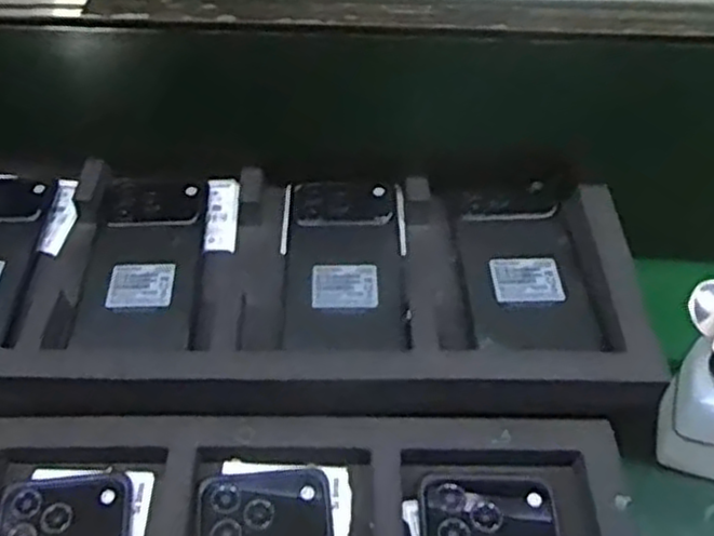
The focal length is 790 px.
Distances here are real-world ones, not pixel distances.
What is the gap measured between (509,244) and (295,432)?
0.617 feet

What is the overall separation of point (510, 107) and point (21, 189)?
50.9 cm

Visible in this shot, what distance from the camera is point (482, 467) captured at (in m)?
0.457

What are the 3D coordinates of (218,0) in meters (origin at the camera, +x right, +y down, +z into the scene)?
(-0.155, -0.300, 0.879)

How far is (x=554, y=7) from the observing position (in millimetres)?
895

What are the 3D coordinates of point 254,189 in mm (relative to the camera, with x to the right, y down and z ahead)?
(-72, -55, 550)

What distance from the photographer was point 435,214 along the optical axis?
0.553m

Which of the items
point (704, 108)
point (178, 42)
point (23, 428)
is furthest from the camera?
point (178, 42)

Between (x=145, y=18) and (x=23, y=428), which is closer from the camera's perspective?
(x=23, y=428)

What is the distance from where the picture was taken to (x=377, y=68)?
2.822ft

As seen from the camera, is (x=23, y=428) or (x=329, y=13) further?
(x=329, y=13)

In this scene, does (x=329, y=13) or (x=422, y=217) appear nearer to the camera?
(x=422, y=217)

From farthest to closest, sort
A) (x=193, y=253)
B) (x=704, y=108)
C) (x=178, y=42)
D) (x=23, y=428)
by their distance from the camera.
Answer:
(x=178, y=42), (x=704, y=108), (x=193, y=253), (x=23, y=428)

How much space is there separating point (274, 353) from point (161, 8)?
0.564 meters

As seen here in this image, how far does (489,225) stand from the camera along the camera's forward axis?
0.543m

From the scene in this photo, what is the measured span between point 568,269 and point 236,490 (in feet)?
0.803

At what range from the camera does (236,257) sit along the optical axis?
20.89 inches

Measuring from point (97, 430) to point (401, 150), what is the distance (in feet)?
1.661

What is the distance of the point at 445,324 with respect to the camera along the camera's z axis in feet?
1.578

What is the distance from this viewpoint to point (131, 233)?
53.3 cm

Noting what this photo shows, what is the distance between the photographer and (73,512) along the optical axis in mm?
434

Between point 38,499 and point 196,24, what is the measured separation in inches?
23.20

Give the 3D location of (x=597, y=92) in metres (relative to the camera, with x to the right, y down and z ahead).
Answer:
(0.242, -0.178, 0.822)
